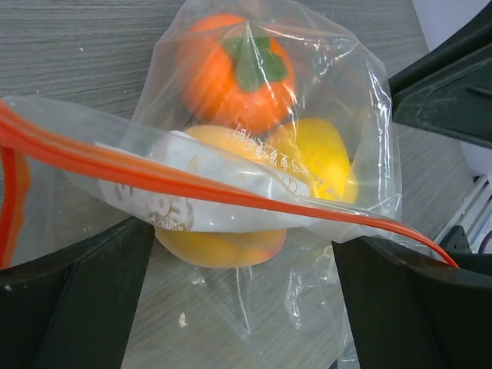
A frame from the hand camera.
### depth from camera for the bag at 251,78
Estimated at 19.0 centimetres.

### Work out how far left or right the bag at 251,78 is from the claw.
Probably 0.5 centimetres to the right.

